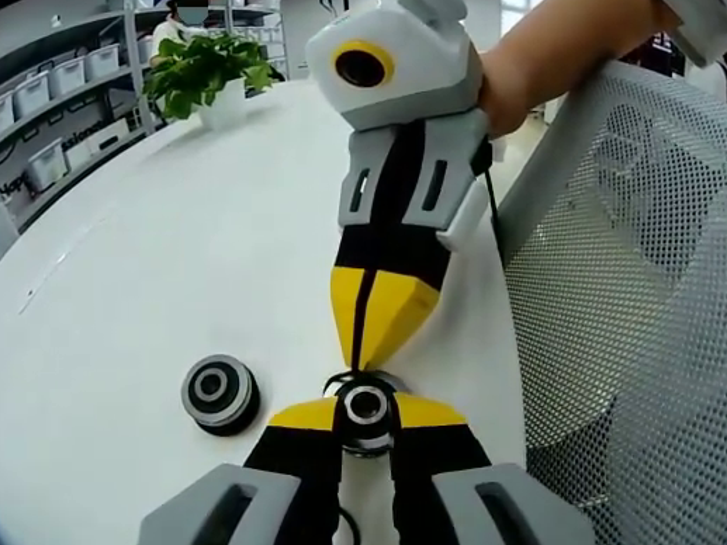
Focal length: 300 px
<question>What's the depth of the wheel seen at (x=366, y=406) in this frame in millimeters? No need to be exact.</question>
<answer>120 mm</answer>
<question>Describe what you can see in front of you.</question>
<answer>I'm over a white table, with my yellow-tipped jaws around a round black and silver part while another yellow-tipped gripper reaches down to it. A similar round part sits to the left, and a grey mesh surface is on the right. Behind the table are a leafy green plant in a white pot and shelves holding white bins.</answer>
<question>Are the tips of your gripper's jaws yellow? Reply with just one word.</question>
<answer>Yes</answer>
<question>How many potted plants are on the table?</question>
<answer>There is one potted plant on the table.</answer>
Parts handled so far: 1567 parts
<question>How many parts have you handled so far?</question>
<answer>I have handled 1567 parts so far.</answer>
